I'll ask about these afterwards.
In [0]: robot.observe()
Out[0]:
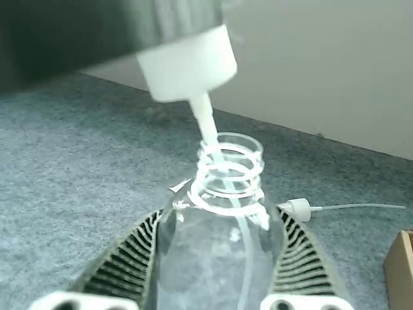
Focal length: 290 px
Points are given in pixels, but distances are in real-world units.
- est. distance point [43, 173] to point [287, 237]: 309 millimetres.
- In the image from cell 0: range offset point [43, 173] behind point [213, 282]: 229 millimetres.
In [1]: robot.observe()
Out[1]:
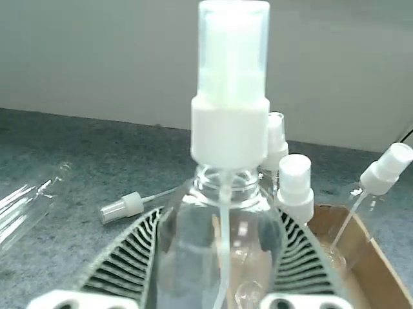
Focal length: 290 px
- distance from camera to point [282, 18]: 401 millimetres.
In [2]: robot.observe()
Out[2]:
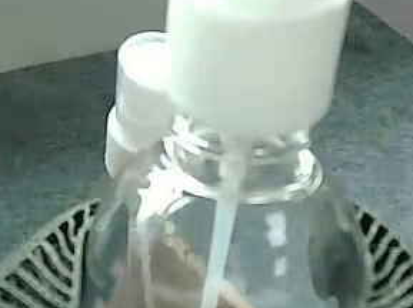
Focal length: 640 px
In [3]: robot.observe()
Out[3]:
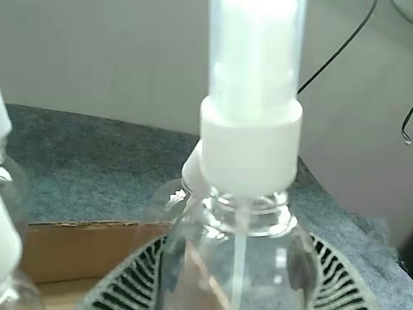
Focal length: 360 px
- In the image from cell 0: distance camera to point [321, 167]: 381 millimetres.
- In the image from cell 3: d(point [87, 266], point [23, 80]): 216 millimetres.
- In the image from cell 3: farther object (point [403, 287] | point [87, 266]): Point [403, 287].
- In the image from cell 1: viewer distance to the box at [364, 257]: 285 millimetres.
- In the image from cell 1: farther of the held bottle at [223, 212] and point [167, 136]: Point [167, 136].
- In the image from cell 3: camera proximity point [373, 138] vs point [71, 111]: Point [71, 111].
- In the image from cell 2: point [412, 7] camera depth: 603 millimetres.
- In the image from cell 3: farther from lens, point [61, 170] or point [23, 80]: Point [23, 80].
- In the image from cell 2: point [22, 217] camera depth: 319 millimetres.
